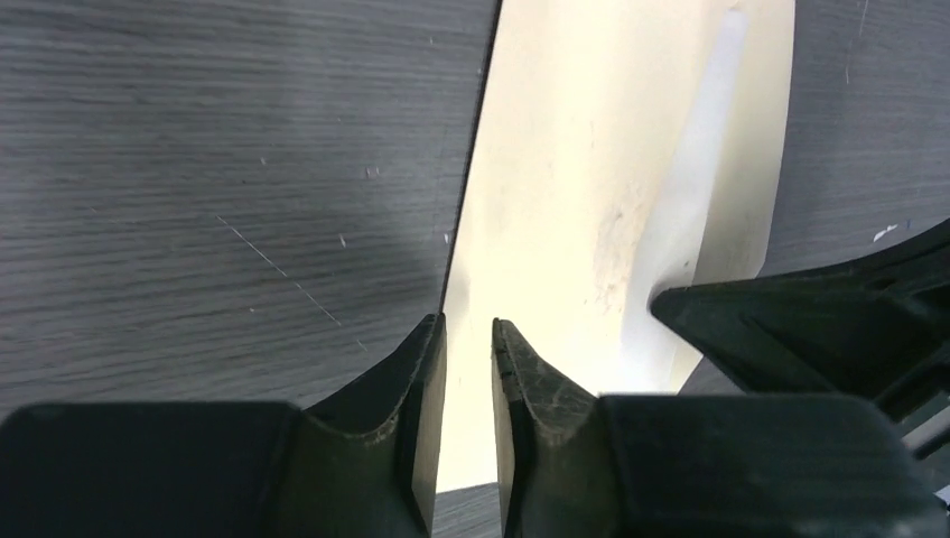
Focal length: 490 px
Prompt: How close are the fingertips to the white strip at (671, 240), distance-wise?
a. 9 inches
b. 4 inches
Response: b. 4 inches

